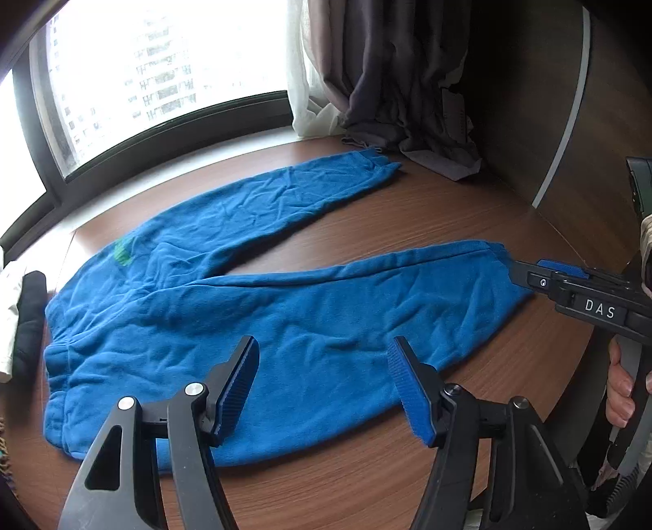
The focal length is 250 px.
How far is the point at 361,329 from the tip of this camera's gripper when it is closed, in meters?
0.100

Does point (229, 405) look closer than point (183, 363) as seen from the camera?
Yes

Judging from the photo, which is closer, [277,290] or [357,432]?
[357,432]

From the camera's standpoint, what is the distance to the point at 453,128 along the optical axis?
17.33 inches

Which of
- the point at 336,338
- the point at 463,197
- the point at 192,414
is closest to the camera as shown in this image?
the point at 192,414

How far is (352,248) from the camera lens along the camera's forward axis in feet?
0.960

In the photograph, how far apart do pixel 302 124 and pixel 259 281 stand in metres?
0.418

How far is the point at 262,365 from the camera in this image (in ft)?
0.659

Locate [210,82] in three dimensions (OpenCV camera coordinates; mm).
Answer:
(-269, -466, 416)

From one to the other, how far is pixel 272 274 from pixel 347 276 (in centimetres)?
7.6

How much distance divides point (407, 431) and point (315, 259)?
0.199m

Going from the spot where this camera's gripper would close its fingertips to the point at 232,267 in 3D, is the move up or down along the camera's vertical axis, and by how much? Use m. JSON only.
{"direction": "up", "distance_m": 0.047}

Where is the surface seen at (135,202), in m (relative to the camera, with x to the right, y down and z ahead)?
(-0.371, -0.149, 0.375)

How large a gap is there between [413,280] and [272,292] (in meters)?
0.147

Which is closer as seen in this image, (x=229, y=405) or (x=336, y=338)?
(x=229, y=405)

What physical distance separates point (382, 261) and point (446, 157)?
353 millimetres

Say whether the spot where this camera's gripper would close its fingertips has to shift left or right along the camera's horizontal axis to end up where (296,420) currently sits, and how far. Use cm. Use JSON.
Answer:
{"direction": "left", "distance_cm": 2.1}

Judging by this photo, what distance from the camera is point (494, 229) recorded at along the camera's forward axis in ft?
1.080

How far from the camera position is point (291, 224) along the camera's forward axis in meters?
0.303

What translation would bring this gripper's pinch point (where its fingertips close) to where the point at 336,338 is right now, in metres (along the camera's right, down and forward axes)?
(0.012, 0.019, 0.086)

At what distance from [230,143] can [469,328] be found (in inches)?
23.30

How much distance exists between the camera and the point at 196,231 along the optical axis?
30.3 cm

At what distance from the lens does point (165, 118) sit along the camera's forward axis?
0.423 m

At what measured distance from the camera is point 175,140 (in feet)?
1.463

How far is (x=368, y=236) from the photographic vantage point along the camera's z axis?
1.001 ft

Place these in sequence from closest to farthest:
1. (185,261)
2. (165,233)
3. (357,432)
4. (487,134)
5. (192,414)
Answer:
(192,414), (357,432), (185,261), (165,233), (487,134)

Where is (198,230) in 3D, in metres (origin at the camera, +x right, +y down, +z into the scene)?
(-0.169, -0.064, 0.304)
